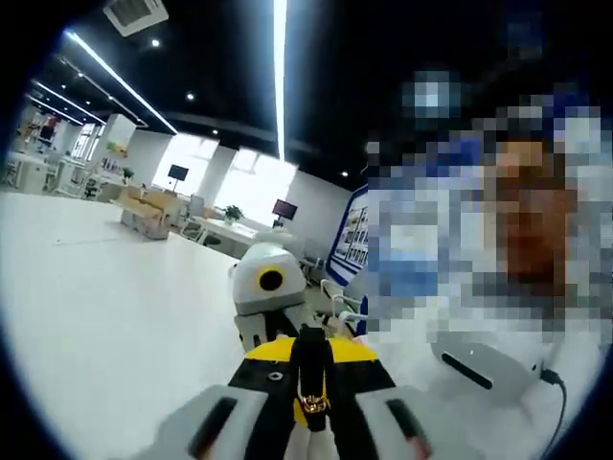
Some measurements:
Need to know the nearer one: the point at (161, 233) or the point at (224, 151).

Looks like the point at (161, 233).

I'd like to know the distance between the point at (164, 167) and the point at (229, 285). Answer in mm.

Roughly 6172 millimeters.

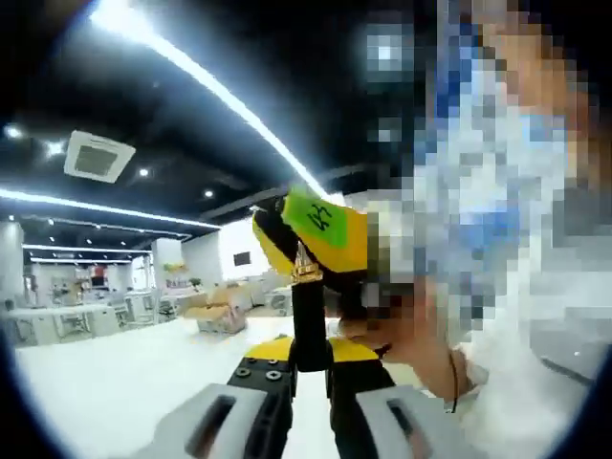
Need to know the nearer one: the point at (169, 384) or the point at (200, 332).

Looks like the point at (169, 384).

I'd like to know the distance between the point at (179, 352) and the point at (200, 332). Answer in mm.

Roughly 283 millimeters.

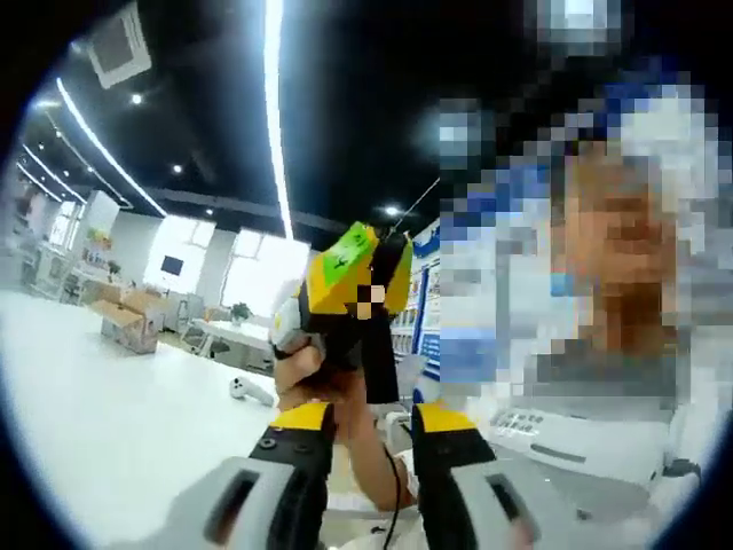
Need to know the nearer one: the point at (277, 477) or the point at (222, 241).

Looks like the point at (277, 477).

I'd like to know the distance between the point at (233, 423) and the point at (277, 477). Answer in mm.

Roughly 470 millimeters.

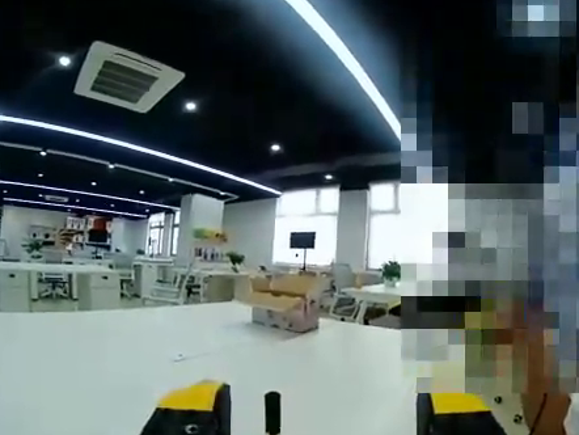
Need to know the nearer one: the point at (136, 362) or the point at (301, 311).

Looks like the point at (136, 362).

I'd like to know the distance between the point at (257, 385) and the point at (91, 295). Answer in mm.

Roughly 3143 millimeters.

